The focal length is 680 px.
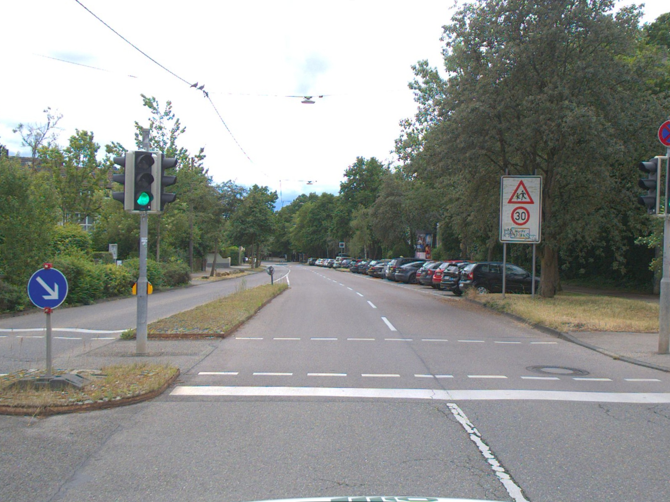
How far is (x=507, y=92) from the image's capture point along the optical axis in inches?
790

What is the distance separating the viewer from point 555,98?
18982 millimetres

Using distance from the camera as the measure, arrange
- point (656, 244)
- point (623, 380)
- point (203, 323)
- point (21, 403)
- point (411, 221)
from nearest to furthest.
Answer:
1. point (21, 403)
2. point (623, 380)
3. point (203, 323)
4. point (656, 244)
5. point (411, 221)

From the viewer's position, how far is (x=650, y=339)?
12.3 m

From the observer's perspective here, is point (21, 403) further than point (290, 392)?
No

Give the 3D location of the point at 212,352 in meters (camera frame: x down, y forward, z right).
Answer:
(1.54, 10.79, -1.94)

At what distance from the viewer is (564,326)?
13954mm

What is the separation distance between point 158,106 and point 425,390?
26.5 m

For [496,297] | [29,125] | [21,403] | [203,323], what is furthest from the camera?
[29,125]

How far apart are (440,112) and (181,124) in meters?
14.2

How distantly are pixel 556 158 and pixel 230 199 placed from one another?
31527 millimetres

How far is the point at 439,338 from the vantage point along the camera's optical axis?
13.0 metres

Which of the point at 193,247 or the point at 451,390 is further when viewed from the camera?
the point at 193,247

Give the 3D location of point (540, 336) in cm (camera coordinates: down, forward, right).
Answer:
(167, 1375, 420)

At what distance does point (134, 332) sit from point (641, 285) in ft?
89.6

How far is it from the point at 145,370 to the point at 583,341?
8212 millimetres

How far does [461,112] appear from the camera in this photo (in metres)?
20.2

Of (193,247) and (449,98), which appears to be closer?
(449,98)

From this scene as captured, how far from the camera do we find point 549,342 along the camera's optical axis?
12.6 meters

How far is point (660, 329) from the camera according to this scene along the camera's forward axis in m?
13.7

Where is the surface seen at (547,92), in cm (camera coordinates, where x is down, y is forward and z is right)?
(-420, 1858, 588)

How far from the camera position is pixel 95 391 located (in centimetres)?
697

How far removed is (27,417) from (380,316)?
11.3m
